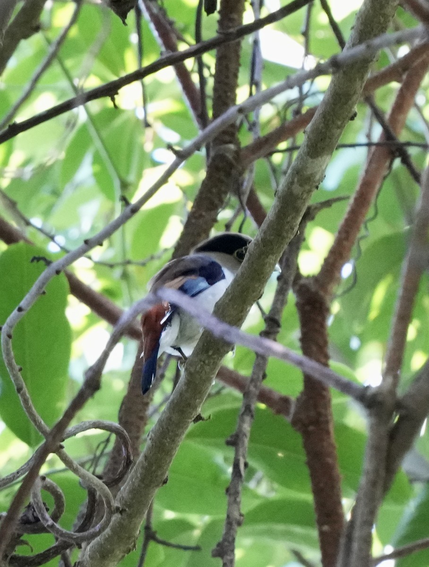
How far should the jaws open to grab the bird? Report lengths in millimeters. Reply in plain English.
Somewhere near 63 mm.
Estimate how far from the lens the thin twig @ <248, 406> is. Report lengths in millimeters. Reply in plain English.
Looks like 793 mm.
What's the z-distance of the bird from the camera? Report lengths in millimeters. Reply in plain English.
Looks like 1014 mm.
